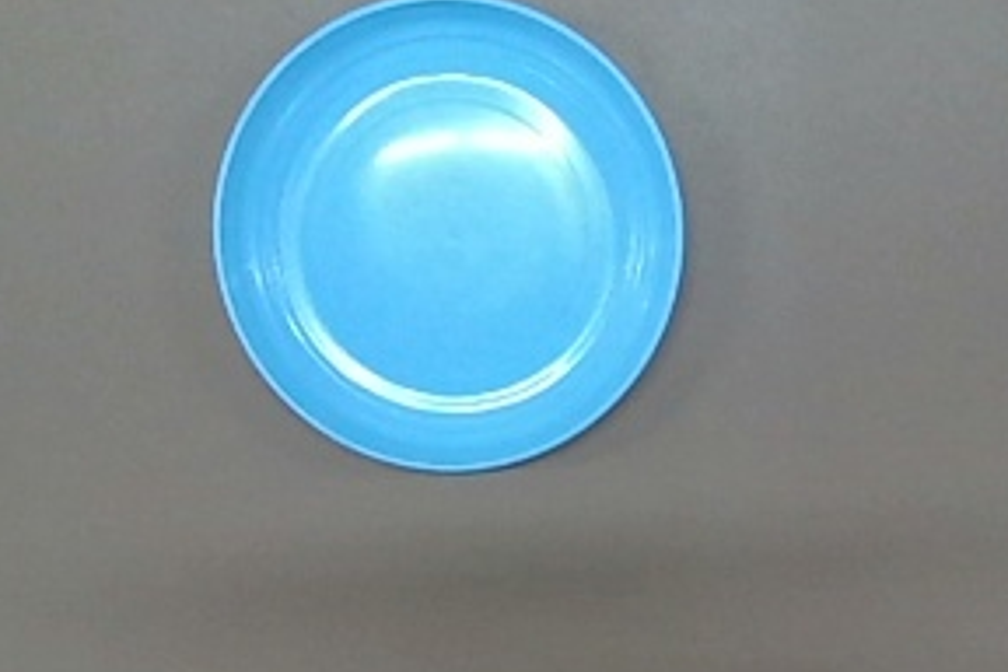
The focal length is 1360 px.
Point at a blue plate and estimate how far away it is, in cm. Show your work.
Position in the image: (446, 187)
Opposite edges: (215, 232), (680, 232)
Apparent size = 680 - 215 = 465 px
Real size ~ 19.6 cm
Distance = focal length * real size / apparent size = 1360 * 19.6 / 465 = 57.3 cm
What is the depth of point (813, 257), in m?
0.59
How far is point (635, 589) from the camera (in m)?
0.62
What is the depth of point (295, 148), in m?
0.58
